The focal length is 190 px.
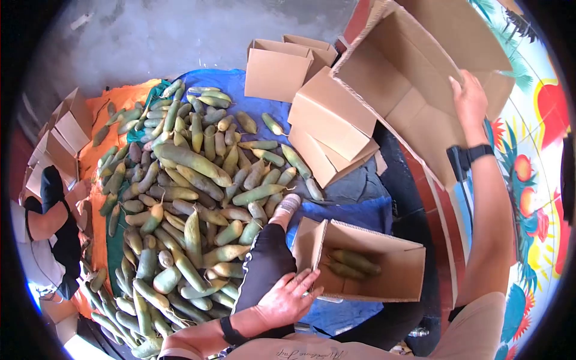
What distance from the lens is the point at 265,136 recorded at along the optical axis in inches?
38.69

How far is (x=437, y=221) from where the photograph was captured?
1.928 feet

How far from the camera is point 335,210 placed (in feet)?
2.982

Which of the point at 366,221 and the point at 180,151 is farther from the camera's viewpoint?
the point at 366,221

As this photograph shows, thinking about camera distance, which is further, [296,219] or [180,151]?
[296,219]

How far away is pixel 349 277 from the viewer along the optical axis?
25.50 inches

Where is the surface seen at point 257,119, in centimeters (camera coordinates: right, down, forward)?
(-20.8, -35.3, 103.6)

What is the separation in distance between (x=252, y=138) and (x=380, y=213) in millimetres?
849

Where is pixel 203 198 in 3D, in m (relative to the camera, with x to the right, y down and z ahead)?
(-0.369, 0.078, 0.698)

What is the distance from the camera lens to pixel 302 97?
26.47 inches

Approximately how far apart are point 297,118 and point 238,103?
476mm

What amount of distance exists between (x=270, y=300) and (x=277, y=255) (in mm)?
99

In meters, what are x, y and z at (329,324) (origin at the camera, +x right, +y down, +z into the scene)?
(0.175, 0.688, 0.668)

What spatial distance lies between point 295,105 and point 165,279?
0.840 metres

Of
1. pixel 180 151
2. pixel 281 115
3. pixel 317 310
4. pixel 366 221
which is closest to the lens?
pixel 180 151

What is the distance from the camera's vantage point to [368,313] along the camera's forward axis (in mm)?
713

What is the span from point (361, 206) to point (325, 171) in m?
0.315

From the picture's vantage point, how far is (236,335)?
24.8 cm

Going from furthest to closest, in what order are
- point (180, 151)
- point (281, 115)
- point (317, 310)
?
1. point (281, 115)
2. point (317, 310)
3. point (180, 151)

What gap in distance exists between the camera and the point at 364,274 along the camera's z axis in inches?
24.42

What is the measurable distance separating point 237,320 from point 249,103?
109.9 centimetres

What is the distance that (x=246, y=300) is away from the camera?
0.326 metres
